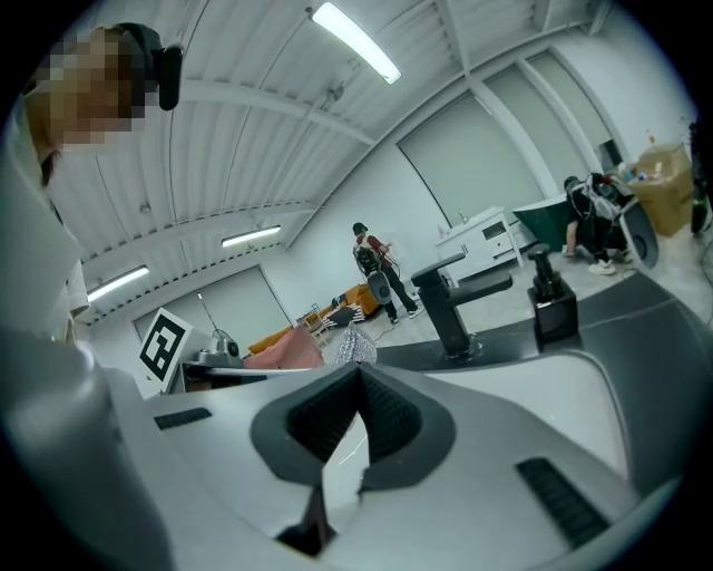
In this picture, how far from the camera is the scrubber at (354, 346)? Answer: 16 centimetres
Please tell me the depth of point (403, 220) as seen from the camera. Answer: 279 centimetres
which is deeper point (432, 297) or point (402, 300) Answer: point (402, 300)
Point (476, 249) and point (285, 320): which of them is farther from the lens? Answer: point (285, 320)
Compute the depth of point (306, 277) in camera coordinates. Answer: 478 centimetres
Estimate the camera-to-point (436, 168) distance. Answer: 224 centimetres
